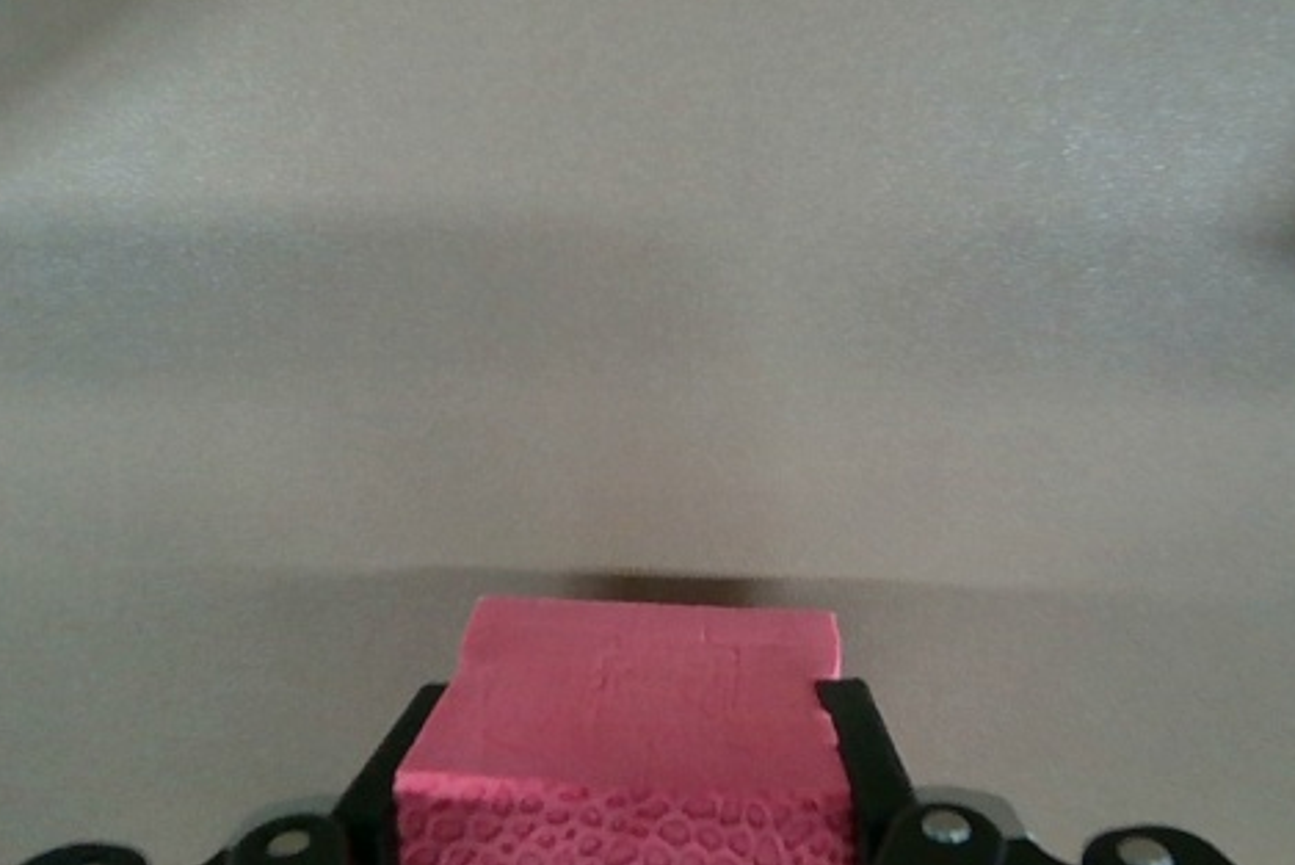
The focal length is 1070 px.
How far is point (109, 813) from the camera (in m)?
0.21
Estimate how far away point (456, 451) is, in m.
0.20
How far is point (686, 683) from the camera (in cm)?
15.1
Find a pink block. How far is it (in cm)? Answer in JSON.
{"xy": [625, 789], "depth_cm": 12.2}
